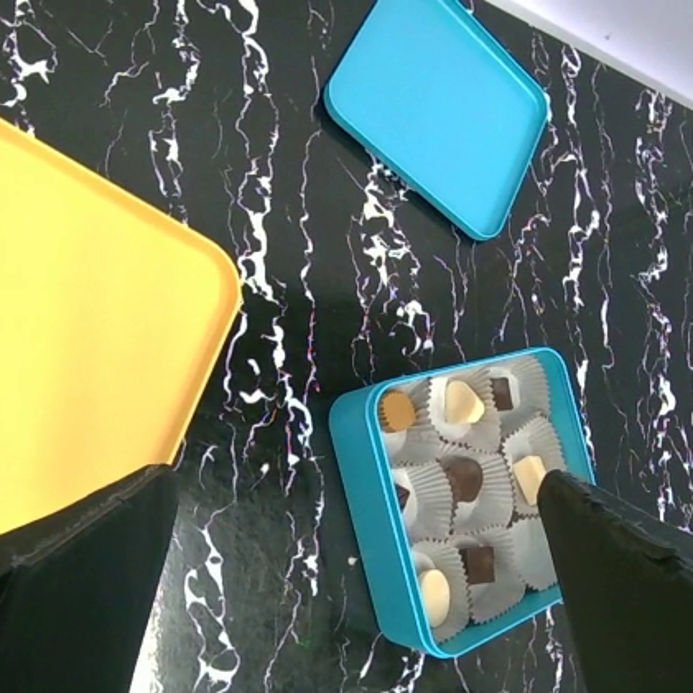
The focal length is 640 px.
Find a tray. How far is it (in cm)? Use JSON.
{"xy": [427, 91], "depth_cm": 53.8}
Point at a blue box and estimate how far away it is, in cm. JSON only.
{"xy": [361, 456], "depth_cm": 42.1}
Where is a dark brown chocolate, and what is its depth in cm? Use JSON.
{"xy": [479, 558], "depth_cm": 47.8}
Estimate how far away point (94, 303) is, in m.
0.379
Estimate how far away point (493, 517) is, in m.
0.482
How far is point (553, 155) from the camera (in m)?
0.613
